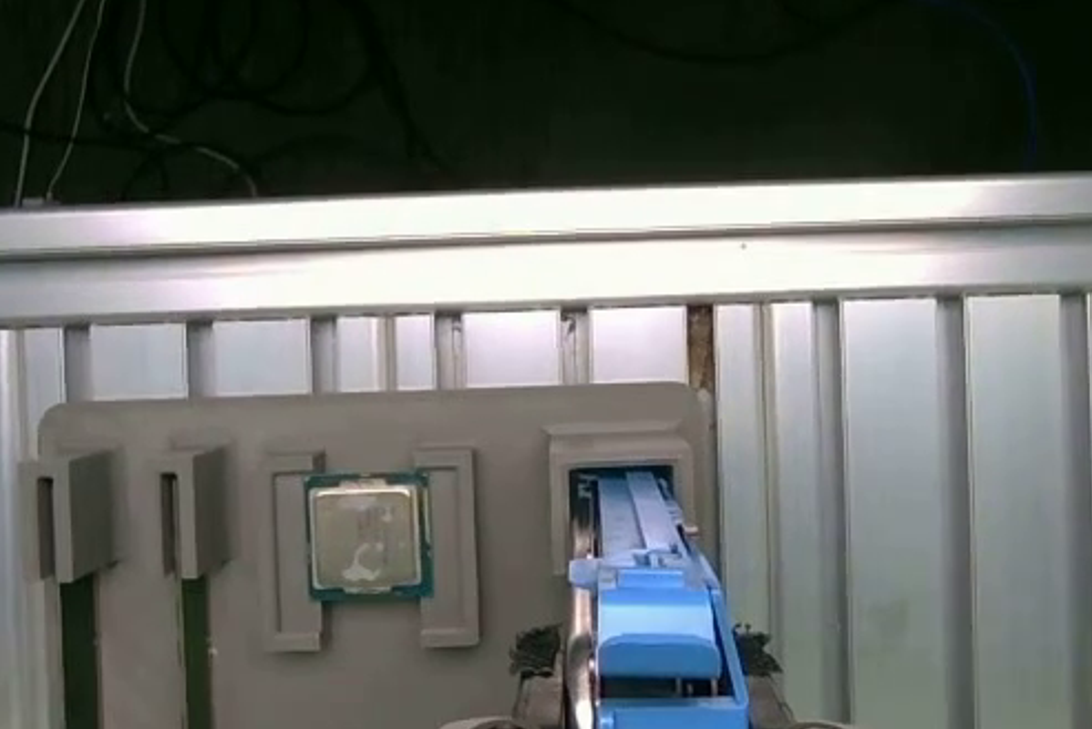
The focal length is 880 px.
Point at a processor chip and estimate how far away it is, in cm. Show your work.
Location: (366, 521)
Edge pixels: (366, 476), (369, 598)
Size in the image = sqrt((369 - 366)^2 + (598 - 476)^2) = 122 px
Actual size: about 3.6 cm
Distance from the camera = focal length * actual size / size in the image = 880 * 3.6 / 122 = 26.0 cm
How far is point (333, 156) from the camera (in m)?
1.110
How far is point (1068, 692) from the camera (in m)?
0.279
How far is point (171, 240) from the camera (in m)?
0.277
